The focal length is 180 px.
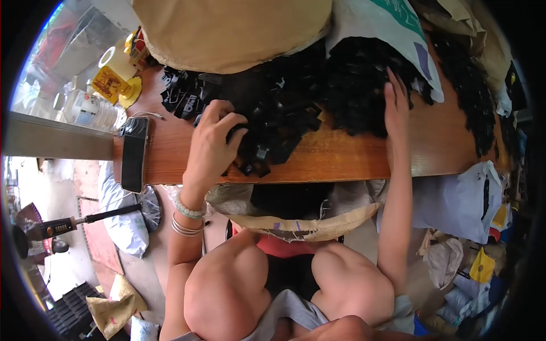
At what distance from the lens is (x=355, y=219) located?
299 millimetres

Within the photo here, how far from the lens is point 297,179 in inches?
11.90

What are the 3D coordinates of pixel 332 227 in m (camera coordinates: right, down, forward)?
(0.116, 0.108, 0.299)

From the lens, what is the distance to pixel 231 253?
253 millimetres

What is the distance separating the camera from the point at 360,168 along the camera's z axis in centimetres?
29.9

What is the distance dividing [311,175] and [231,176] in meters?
0.139

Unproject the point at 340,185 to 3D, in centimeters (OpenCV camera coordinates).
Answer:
(17.7, 4.2, 41.9)

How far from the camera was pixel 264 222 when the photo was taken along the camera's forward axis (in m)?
0.304

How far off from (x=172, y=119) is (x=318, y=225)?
0.360 m

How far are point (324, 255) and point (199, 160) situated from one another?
10.13 inches

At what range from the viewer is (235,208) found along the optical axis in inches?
13.43

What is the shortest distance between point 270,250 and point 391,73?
21.19 inches

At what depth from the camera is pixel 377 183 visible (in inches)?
14.17

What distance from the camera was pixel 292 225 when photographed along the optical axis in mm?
313

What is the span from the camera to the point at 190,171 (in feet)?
0.740

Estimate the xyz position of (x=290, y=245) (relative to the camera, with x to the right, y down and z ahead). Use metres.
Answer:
(0.061, 0.235, 0.498)
